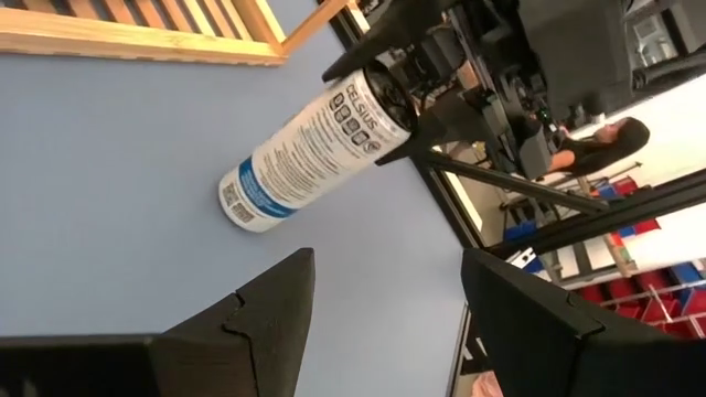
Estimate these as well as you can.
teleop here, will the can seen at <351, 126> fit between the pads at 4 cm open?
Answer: No
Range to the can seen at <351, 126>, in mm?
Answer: Approx. 211 mm
